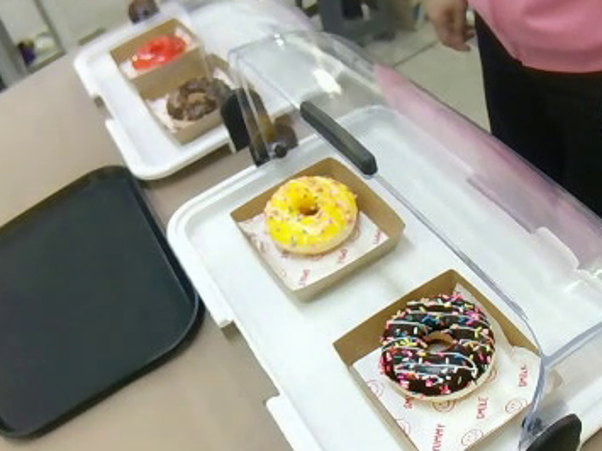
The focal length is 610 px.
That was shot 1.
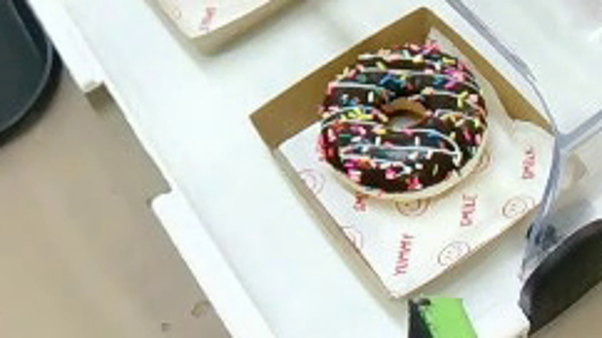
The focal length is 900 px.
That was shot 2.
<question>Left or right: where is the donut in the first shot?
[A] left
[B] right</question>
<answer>B</answer>
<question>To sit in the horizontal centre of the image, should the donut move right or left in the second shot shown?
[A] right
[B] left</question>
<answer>B</answer>
